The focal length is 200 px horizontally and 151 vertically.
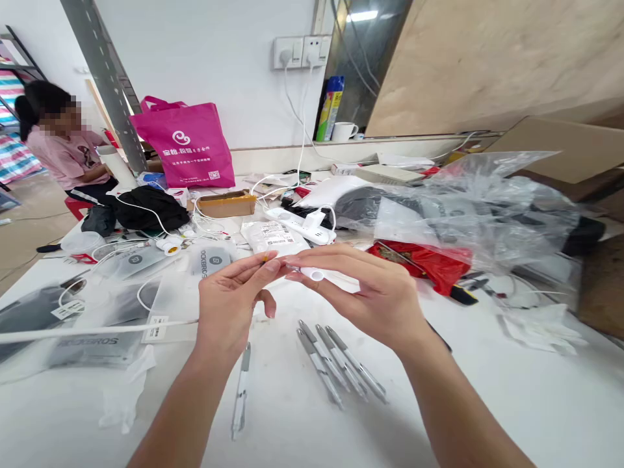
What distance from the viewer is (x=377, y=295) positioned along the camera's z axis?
193 mm

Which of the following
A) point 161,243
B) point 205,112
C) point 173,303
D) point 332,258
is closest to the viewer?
point 332,258

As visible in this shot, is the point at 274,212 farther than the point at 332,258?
Yes

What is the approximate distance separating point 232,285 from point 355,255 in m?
0.15

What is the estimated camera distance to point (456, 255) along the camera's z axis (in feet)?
1.78

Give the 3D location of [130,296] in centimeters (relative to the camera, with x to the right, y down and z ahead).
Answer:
(-37.6, 17.7, 34.2)

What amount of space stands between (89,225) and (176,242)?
0.943ft

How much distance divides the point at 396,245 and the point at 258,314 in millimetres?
424

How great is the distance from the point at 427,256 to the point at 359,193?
0.27m

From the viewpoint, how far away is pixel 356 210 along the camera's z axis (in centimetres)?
61.9

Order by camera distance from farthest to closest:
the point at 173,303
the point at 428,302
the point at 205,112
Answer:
the point at 205,112 > the point at 428,302 > the point at 173,303

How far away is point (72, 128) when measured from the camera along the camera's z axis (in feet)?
2.72

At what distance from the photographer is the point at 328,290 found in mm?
204

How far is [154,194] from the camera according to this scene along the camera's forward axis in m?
0.54

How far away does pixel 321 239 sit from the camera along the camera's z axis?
594 millimetres

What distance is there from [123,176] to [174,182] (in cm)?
25.1

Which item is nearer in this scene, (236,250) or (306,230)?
(236,250)

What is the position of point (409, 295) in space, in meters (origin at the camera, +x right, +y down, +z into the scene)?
(0.074, 0.065, 0.188)

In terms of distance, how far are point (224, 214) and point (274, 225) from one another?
0.628 ft

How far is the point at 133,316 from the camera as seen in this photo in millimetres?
317

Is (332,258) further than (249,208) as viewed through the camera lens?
No

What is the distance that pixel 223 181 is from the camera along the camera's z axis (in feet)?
2.54

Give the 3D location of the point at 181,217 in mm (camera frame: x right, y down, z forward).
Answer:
(-412, -73, 568)
